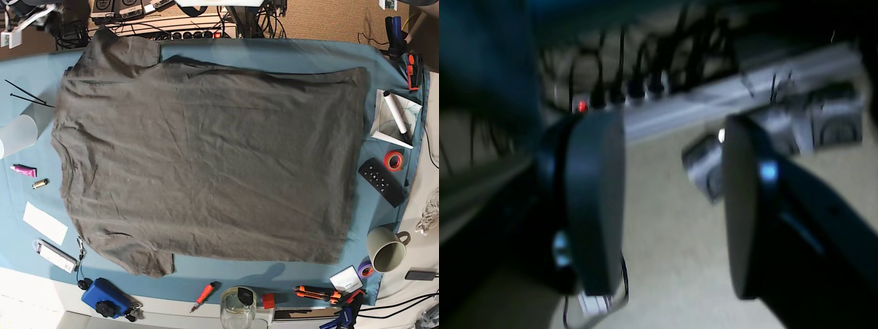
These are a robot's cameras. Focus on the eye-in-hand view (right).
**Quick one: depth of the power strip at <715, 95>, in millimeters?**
841 millimeters.

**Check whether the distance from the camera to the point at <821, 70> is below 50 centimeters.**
No.

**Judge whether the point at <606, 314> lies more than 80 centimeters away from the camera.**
Yes.

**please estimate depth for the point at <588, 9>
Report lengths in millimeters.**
179 millimeters.

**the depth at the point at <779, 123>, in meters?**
0.852 meters.

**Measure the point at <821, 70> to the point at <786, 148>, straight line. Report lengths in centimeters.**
16.9 centimeters.

